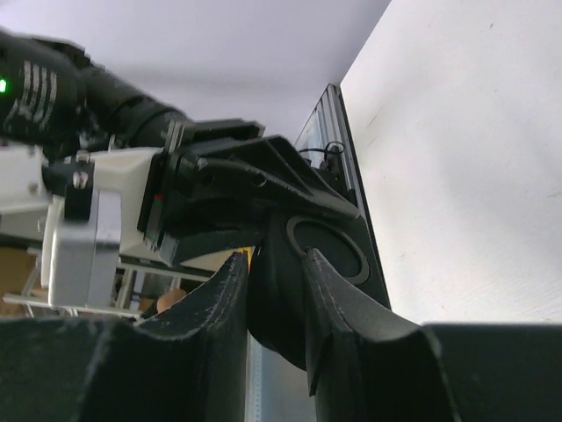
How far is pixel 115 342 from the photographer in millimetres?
32

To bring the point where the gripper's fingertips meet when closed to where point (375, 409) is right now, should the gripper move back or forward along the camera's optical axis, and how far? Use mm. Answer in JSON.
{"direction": "back", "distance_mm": 98}

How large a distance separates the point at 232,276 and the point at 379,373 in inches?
2.50

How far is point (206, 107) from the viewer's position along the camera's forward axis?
2.862ft

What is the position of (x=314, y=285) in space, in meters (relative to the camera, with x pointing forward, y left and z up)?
(0.102, -0.010, -0.021)

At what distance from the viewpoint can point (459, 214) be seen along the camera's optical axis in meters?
0.369

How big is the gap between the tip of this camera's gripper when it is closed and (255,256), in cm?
3.8

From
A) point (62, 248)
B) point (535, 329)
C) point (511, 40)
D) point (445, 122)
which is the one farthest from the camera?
point (445, 122)

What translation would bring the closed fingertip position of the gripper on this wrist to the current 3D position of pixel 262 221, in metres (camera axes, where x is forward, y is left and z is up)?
(0.062, 0.010, 0.012)

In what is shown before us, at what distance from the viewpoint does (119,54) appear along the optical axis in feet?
2.475

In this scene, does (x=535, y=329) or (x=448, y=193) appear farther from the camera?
(x=448, y=193)

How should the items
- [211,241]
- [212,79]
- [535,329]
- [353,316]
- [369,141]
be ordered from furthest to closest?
[212,79], [369,141], [211,241], [353,316], [535,329]

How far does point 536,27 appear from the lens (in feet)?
1.094

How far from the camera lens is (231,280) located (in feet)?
0.330

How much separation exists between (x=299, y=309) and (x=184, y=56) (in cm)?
75.2

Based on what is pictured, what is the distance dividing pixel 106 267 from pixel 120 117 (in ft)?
0.383

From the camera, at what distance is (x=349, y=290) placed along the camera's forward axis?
9.4cm

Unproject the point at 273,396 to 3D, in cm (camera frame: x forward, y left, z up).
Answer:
(71.3, 1.8, -38.3)

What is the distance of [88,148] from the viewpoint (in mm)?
213

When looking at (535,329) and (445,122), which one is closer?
(535,329)

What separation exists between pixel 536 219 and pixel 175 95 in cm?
79.4

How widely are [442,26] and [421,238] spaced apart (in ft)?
0.986

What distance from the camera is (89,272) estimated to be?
0.139 meters

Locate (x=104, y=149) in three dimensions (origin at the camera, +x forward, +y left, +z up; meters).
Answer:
(0.226, 0.118, 0.043)

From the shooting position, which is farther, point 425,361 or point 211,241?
point 211,241

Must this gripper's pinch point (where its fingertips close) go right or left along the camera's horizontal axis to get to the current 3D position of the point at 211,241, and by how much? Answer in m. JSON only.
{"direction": "left", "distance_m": 0.041}

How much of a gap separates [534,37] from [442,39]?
0.149m
